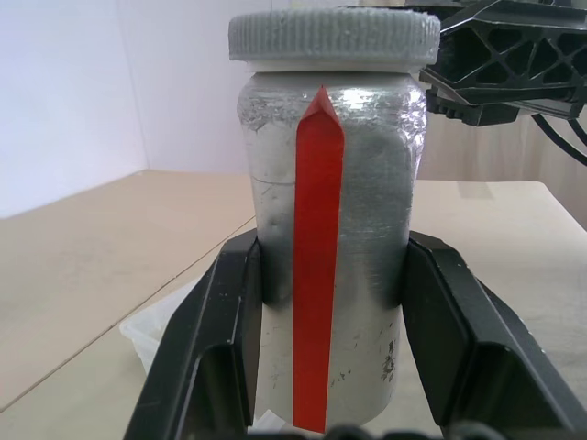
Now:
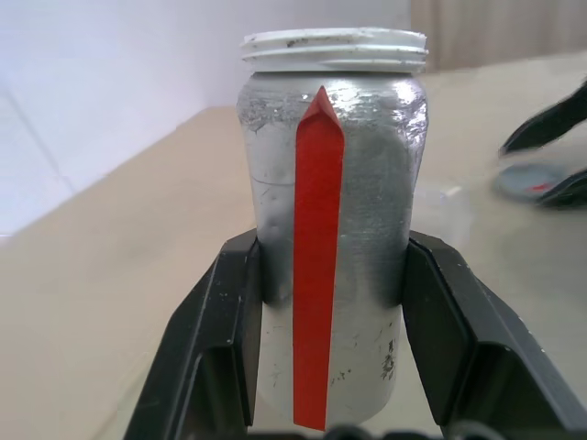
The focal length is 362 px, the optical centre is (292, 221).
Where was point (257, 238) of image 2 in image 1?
on the gripper
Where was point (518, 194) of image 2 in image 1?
hidden
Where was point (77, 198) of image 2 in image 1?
out of view
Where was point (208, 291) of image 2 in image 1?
on the gripper
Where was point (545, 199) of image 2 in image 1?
hidden
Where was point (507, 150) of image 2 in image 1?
hidden
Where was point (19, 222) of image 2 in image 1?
out of view
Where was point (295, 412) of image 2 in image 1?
on the gripper
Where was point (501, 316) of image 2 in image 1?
on the gripper
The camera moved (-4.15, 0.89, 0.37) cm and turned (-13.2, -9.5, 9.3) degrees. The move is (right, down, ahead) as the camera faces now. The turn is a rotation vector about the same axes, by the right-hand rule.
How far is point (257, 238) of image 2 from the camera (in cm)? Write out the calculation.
In image 1: it moves with the camera, so can't triangulate
Depth by eye ≈ 8.9 cm
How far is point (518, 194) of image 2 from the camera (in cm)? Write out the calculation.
In image 1: hidden, so can't triangulate
Depth by eye ≈ 26.8 cm
